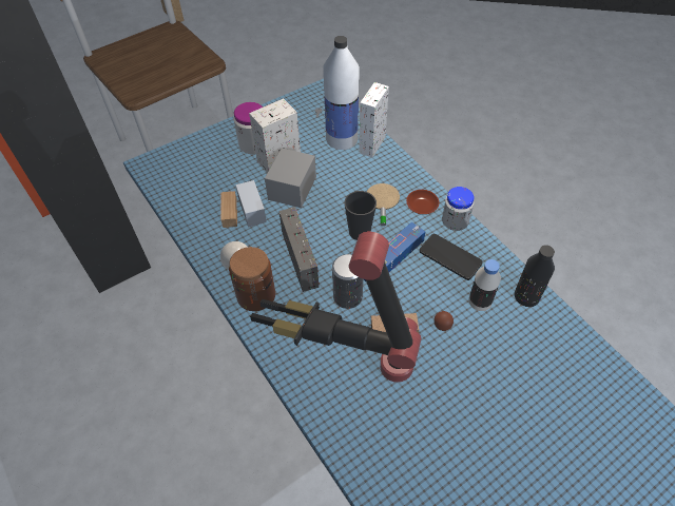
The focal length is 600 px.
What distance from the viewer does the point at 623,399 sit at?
3.902 ft

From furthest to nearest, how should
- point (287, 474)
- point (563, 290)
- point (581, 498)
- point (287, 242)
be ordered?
point (563, 290) → point (287, 474) → point (287, 242) → point (581, 498)

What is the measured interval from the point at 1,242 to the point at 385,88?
5.949 ft

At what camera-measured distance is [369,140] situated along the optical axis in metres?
1.566

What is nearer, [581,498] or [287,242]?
[581,498]

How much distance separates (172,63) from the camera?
8.033 feet

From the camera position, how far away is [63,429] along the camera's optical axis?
203.0cm

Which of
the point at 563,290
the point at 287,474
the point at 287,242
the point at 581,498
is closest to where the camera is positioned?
the point at 581,498

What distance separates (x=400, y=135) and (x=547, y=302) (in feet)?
5.509

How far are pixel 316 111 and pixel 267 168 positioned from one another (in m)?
0.274

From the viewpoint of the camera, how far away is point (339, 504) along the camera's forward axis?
1.865 m

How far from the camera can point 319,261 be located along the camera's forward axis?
1407 mm

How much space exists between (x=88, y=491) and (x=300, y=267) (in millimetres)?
1167

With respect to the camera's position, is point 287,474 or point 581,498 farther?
point 287,474

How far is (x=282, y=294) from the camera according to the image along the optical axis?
1354 mm

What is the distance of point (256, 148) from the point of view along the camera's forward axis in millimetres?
1554

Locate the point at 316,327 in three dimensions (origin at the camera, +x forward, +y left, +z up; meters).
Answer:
(1.144, 0.039, -0.142)

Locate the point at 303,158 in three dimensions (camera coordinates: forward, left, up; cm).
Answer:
(149.9, 8.5, 23.5)

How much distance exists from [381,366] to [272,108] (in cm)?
69.2

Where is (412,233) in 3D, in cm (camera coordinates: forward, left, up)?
(140.5, -17.8, 4.6)

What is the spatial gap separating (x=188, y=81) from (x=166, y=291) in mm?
823

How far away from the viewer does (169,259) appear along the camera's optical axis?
95.95 inches
